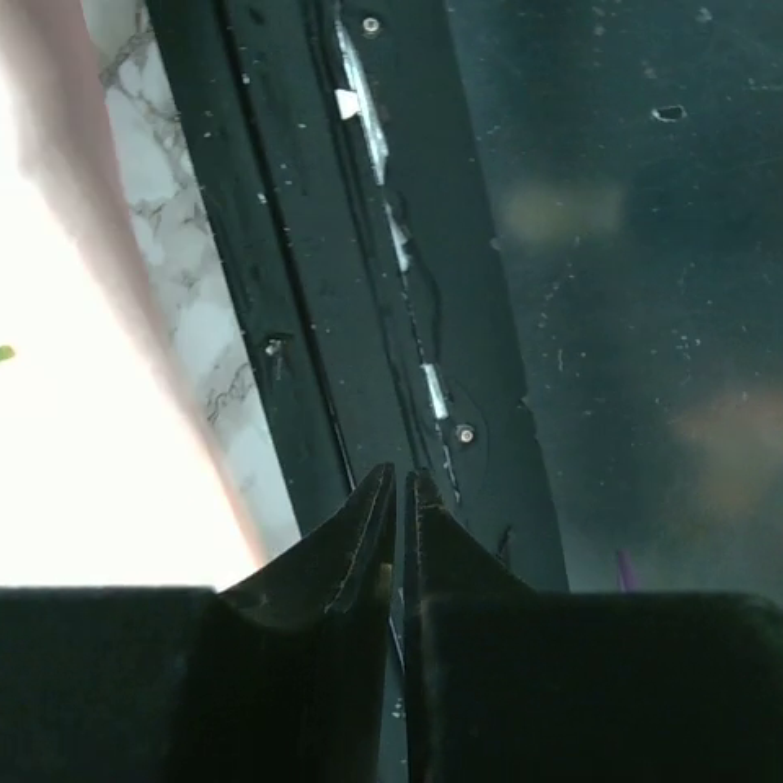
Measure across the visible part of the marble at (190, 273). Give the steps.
Actual size ≈ 3.8 cm
Endpoints: (152, 285), (221, 265)
Size in pixels = √((221 − 152)² + (285 − 265)²) = 72 px
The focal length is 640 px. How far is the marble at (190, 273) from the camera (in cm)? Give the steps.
Distance from the camera = focal length × actual size / size in pixels = 640 × 3.8 / 72 = 33.8 cm
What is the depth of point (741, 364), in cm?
44.9
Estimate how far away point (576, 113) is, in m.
0.392
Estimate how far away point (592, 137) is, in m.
0.397
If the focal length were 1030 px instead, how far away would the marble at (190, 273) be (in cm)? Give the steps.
Distance from the camera = focal length × actual size / size in pixels = 1030 × 3.8 / 72 = 54.4 cm
